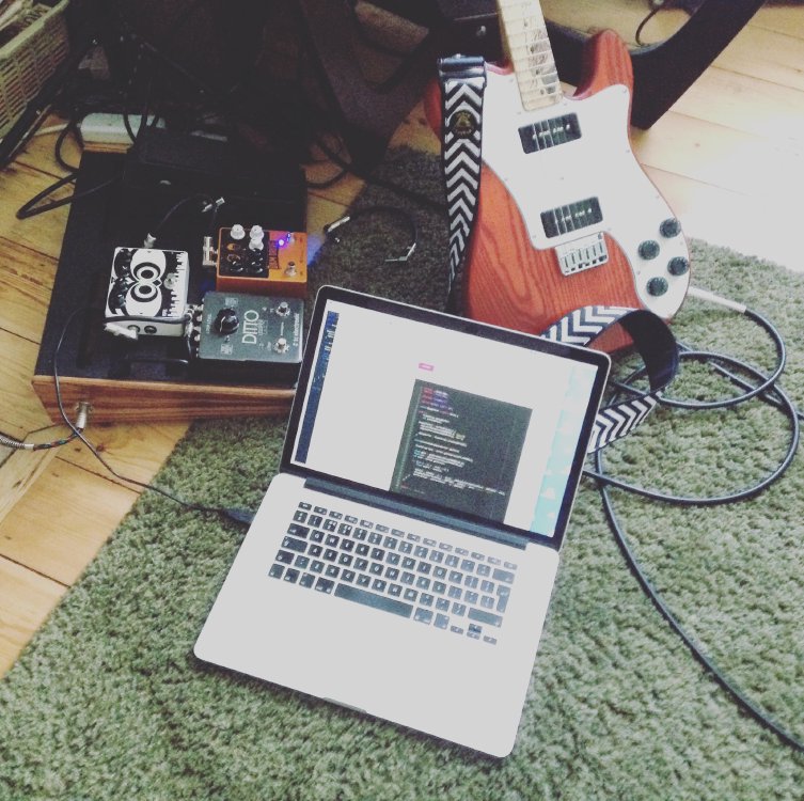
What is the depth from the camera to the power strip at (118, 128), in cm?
130.9
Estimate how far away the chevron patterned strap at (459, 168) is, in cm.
105.8
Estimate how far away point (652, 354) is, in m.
1.034
